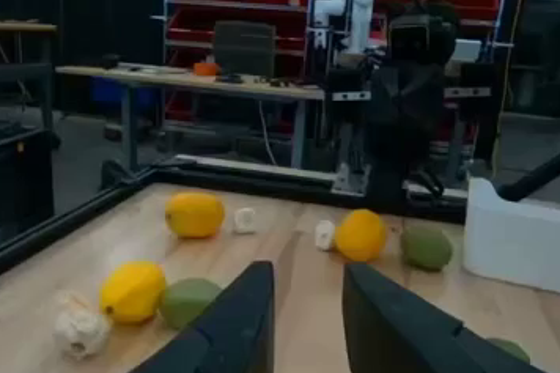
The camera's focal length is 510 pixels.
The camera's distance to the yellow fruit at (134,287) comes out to 41.7 centimeters.
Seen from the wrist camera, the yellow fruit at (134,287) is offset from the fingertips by 12.2 centimeters to the left.
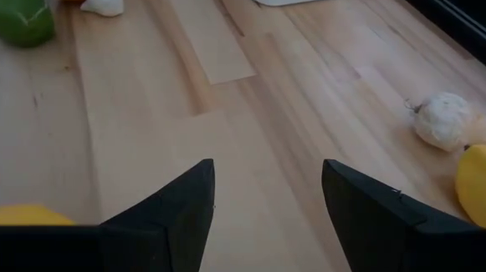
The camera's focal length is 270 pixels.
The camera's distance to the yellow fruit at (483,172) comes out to 16.8 centimeters.
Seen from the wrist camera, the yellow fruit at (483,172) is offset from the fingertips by 13.7 centimeters to the right.
